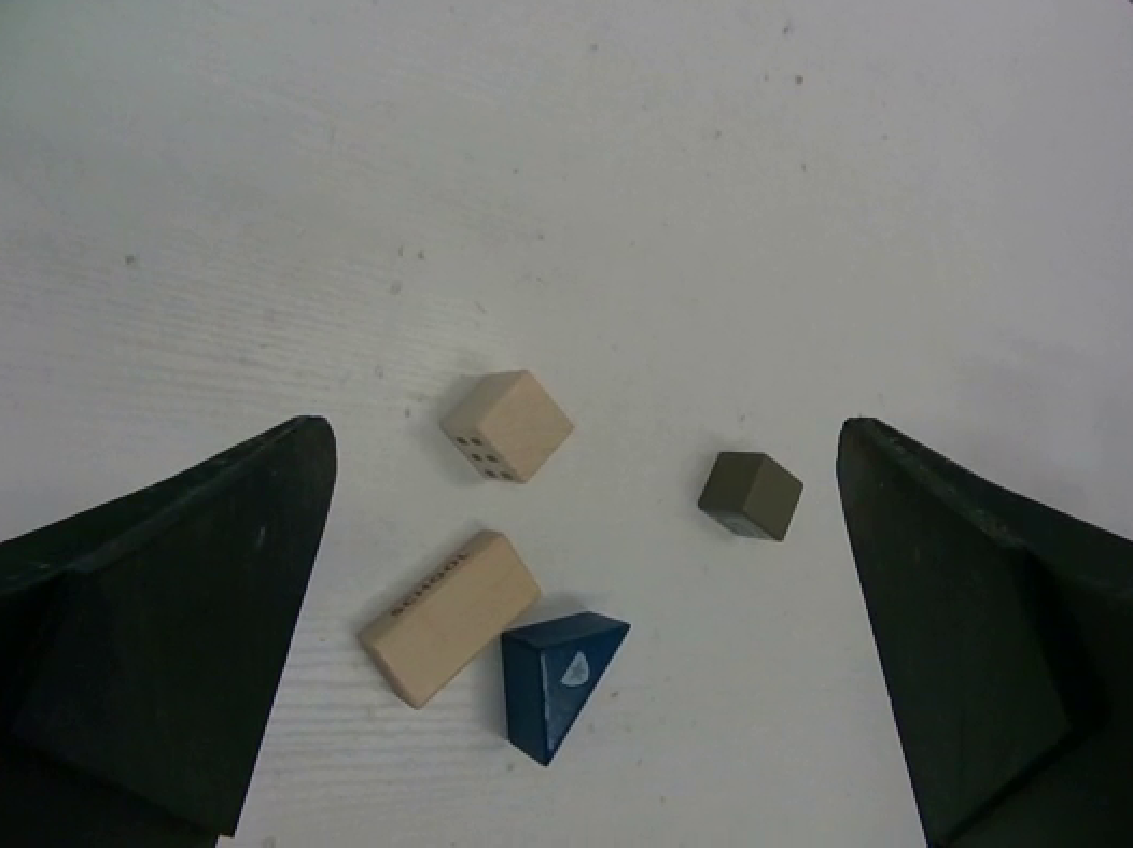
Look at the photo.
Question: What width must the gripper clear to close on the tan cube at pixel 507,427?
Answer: ~3.8 cm.

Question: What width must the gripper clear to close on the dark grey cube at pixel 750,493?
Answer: ~3.9 cm.

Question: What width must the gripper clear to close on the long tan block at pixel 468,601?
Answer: ~3.2 cm.

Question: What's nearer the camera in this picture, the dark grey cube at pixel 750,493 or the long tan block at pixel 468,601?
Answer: The long tan block.

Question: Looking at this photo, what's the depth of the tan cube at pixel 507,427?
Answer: ~29.5 cm.

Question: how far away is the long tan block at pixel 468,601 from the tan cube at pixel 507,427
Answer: ~6.3 cm.

